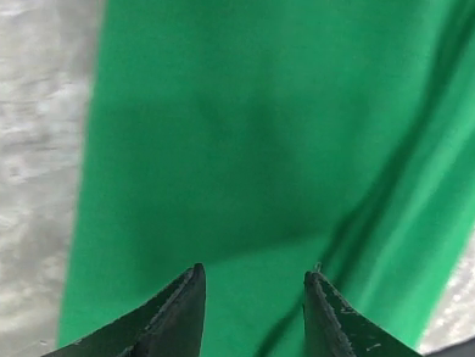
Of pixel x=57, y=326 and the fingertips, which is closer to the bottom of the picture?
pixel x=57, y=326

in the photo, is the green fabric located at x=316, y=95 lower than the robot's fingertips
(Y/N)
N

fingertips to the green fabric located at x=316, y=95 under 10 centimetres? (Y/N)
Y

